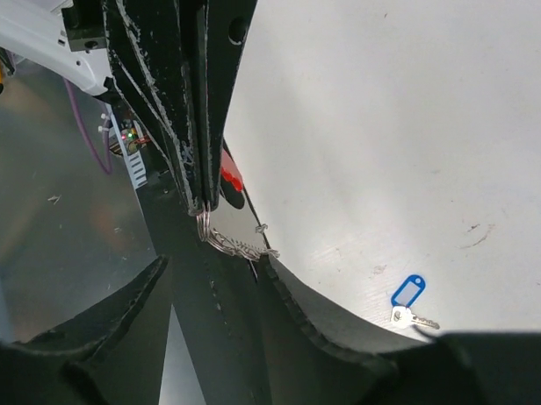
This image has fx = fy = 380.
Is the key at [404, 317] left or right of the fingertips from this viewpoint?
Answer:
Right.
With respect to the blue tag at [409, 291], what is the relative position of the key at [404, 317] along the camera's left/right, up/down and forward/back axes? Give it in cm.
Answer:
Left by 0.7 cm, down by 3.1 cm, back by 0.2 cm.
